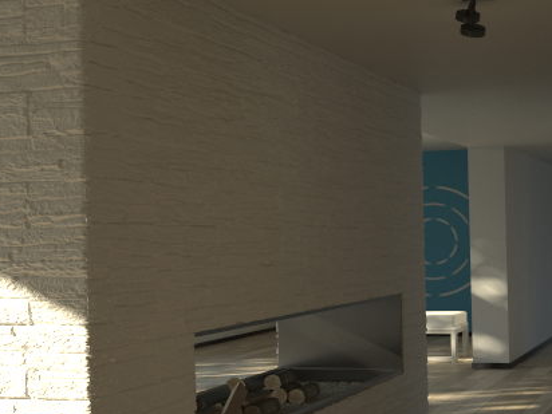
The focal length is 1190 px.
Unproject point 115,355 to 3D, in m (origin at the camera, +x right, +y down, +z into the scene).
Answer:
(-0.43, 0.40, 3.18)

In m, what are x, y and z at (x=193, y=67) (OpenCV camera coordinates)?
(-0.26, -0.43, 3.72)

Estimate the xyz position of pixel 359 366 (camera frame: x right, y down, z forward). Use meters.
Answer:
(0.43, 0.83, 6.14)

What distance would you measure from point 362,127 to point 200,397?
143 centimetres

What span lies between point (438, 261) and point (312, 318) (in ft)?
26.3

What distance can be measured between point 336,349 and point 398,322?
1.19 feet

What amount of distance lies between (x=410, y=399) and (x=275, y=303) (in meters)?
2.07

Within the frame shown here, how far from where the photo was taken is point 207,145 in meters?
3.79

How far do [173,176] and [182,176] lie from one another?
0.07 meters

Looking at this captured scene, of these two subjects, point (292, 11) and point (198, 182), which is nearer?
point (198, 182)

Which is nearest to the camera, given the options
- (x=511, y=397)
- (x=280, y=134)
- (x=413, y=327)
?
(x=280, y=134)

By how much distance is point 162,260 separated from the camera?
136 inches

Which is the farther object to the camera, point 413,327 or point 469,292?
point 469,292

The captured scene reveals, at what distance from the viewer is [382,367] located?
20.0 feet

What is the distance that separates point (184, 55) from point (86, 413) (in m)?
1.18

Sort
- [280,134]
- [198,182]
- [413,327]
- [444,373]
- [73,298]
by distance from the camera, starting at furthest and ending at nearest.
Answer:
1. [444,373]
2. [413,327]
3. [280,134]
4. [198,182]
5. [73,298]

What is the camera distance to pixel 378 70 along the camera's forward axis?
5.61 metres

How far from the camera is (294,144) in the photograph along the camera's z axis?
15.0ft

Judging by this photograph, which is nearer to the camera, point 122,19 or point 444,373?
point 122,19

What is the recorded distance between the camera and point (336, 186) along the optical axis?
508 cm

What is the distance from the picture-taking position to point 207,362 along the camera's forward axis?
11.6 m

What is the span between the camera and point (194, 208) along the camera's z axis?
3.69 m

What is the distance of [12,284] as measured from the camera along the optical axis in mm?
3132
